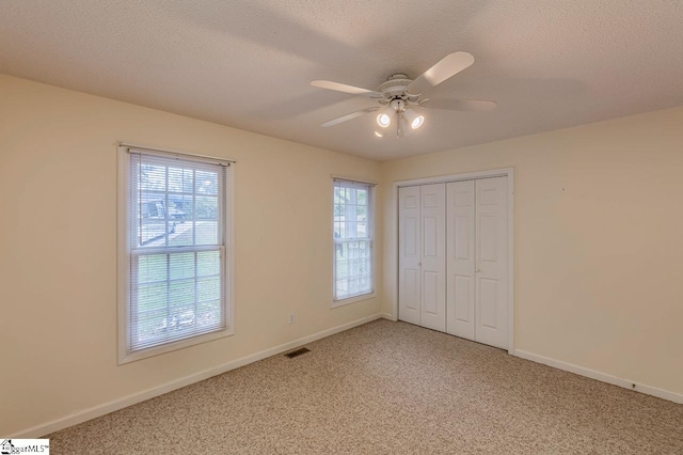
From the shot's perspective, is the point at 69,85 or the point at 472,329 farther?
the point at 472,329

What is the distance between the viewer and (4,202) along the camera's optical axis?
1991mm

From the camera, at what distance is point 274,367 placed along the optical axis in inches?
120

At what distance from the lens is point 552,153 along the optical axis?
10.2ft

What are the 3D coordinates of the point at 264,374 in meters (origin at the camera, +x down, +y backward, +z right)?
(1.42, -2.93, -0.75)

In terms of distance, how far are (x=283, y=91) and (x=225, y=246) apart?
1606 millimetres

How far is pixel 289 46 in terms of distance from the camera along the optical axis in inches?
65.1

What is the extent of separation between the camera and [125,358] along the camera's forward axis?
243 cm

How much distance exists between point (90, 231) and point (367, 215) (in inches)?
128

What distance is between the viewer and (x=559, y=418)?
89.0 inches

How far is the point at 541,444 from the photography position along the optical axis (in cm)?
199

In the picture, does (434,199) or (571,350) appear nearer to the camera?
(571,350)

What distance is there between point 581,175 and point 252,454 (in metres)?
3.63

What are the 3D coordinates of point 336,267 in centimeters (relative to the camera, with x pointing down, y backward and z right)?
(54, -411, -7)

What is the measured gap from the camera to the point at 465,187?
3.85 metres

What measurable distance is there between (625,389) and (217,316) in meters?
3.77

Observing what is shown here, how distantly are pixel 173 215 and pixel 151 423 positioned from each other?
1610mm

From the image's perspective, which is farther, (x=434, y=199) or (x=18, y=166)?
(x=434, y=199)

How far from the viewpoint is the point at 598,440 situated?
203 centimetres

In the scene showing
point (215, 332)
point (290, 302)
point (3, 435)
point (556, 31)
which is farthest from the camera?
point (290, 302)

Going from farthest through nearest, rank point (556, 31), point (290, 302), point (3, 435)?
point (290, 302), point (3, 435), point (556, 31)

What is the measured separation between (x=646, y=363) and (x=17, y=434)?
15.8ft

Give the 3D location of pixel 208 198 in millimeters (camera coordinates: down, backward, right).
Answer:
(-282, -2918, -1277)
